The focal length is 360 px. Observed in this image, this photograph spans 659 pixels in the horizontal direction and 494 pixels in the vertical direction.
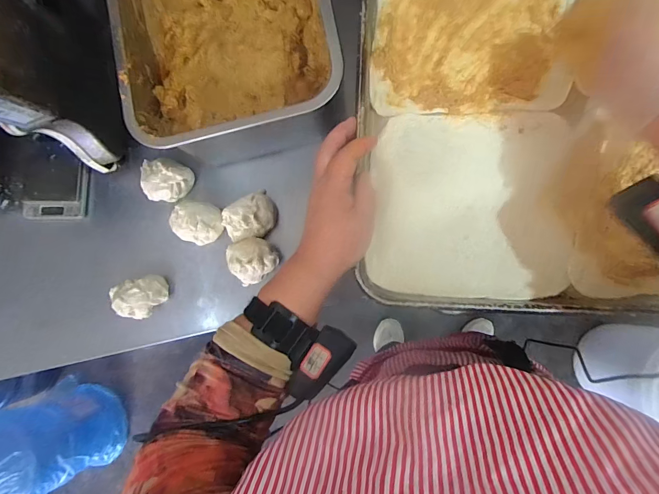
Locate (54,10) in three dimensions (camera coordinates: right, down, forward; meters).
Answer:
(-0.361, -0.311, 0.480)

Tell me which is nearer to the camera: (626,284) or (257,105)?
(626,284)

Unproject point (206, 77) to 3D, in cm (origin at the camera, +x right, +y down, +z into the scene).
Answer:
(-16.5, -22.8, 49.0)

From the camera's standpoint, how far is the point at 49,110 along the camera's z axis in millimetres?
423

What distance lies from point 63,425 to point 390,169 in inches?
54.00

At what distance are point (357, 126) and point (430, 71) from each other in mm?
97

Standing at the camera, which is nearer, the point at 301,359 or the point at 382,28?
the point at 301,359

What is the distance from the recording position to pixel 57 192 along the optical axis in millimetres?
610

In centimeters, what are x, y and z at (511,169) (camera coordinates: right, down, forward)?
(18.4, -7.8, 36.9)

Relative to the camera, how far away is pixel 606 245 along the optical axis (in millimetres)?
349

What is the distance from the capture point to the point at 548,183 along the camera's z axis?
0.364m

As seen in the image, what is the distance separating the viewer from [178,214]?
0.537m

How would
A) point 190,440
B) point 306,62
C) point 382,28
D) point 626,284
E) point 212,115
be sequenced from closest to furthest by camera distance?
point 190,440 < point 626,284 < point 382,28 < point 212,115 < point 306,62

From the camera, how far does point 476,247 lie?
365mm

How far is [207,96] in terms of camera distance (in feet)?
1.574

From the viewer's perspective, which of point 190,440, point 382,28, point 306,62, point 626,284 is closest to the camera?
point 190,440

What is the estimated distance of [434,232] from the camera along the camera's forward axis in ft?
1.216

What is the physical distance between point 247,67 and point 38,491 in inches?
50.39

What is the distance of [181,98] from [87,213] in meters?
0.274

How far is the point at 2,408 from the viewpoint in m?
1.128

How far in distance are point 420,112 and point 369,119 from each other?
0.053 meters

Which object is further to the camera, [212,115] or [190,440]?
[212,115]

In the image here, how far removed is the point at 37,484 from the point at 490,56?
1.465m
